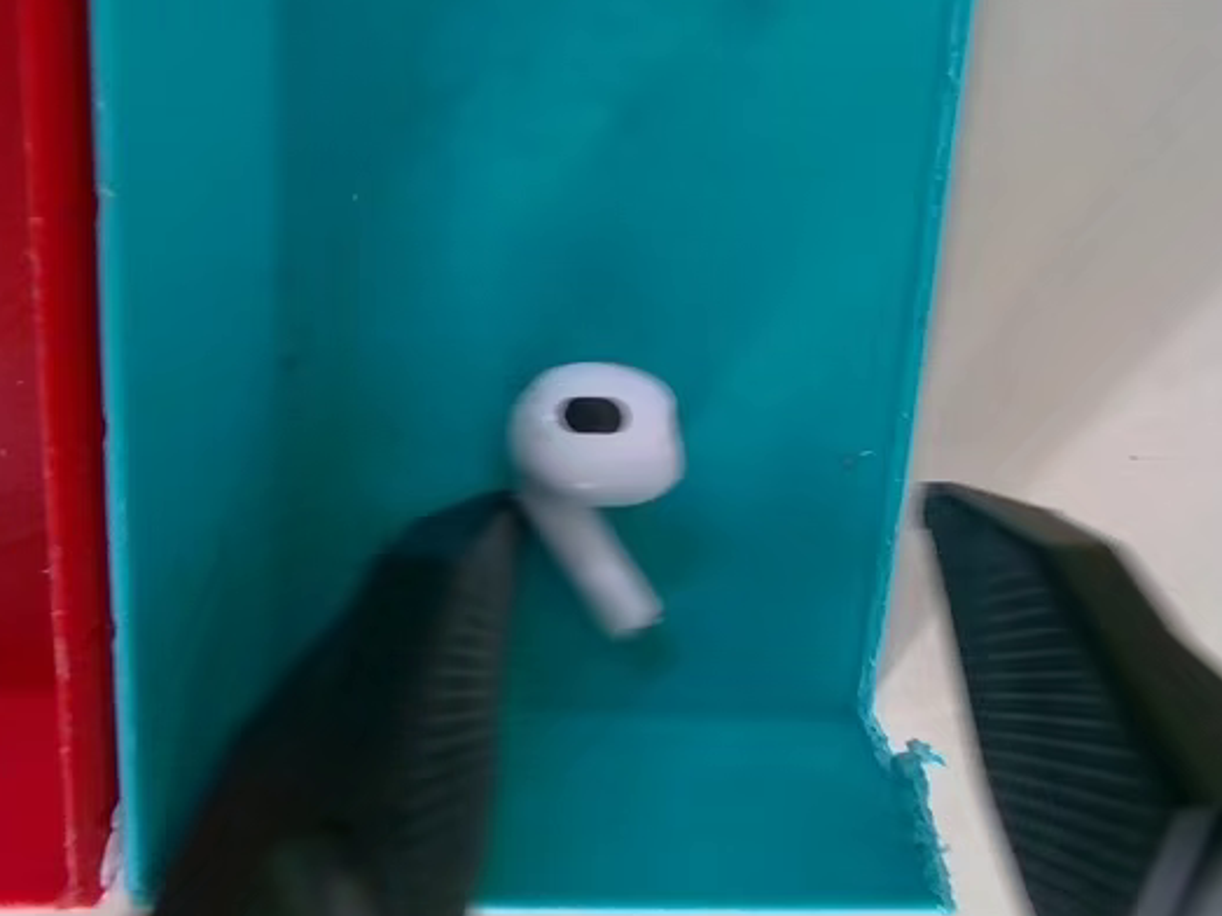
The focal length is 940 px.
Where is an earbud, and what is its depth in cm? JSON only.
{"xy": [592, 431], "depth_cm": 10.3}
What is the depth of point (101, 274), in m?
0.07
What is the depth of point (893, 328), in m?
0.11
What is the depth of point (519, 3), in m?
0.10
